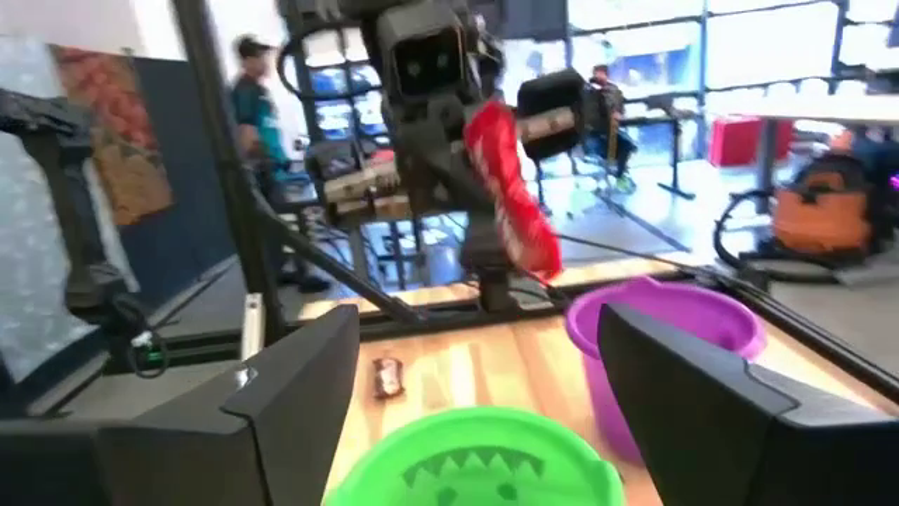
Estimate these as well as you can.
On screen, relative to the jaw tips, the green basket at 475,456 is lower.
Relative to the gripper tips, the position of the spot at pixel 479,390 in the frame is lower.
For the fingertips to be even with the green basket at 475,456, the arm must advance 6 in.
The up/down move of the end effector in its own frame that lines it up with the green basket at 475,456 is 8 in down.
